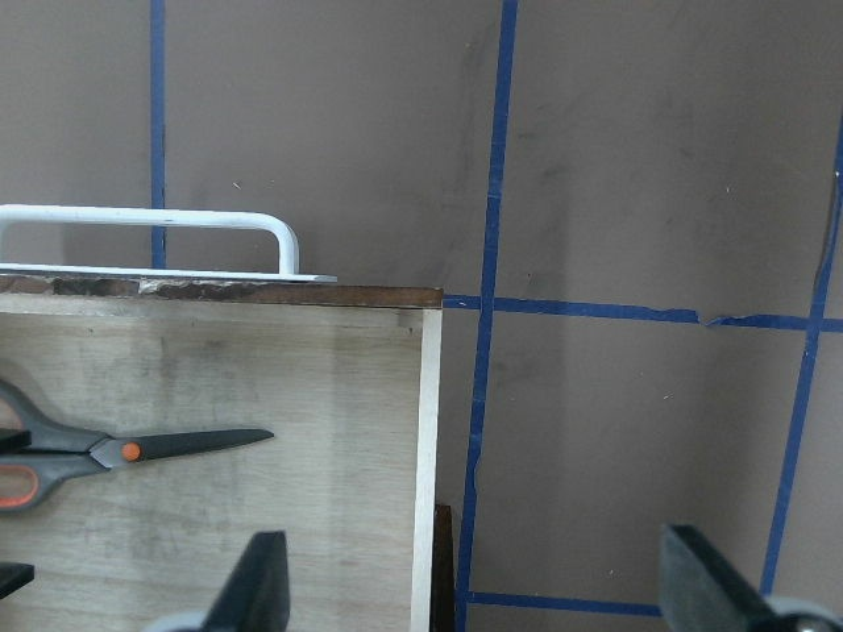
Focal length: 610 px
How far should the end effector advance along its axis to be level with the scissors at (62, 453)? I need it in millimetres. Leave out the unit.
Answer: 175
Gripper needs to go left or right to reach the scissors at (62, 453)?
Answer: left
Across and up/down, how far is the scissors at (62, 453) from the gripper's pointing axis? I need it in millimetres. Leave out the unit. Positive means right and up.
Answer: [-216, -37]
